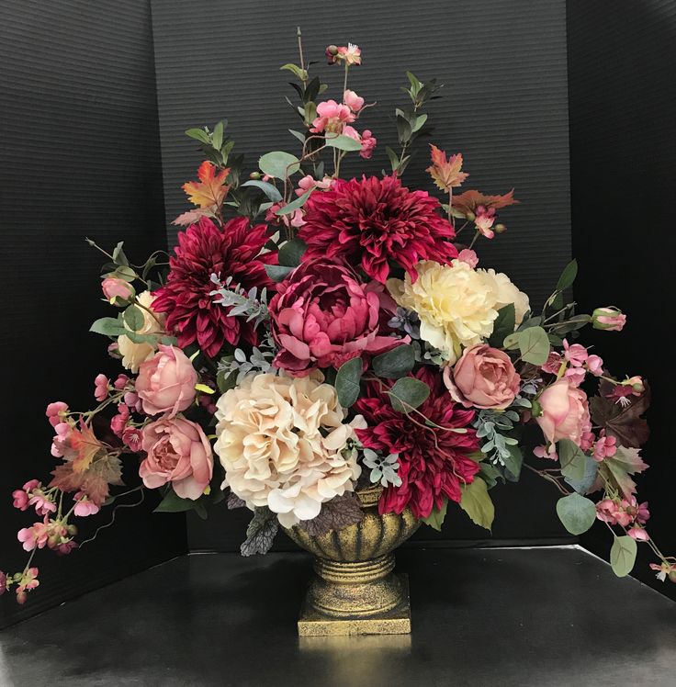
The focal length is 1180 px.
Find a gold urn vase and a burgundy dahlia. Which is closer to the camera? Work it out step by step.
Gold urn vase: at (358, 574), depth ≈ 150.9 cm
Burgundy dahlia: at (376, 226), depth ≈ 131.8 cm
Depths: 131.8 < 150.9
Answer: burgundy dahlia
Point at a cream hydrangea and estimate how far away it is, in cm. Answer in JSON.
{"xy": [286, 444], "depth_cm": 132.8}
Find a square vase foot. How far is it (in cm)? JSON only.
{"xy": [358, 625], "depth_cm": 150.2}
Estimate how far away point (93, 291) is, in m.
1.691
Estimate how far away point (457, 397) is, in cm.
135.5
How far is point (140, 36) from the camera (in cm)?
177.1
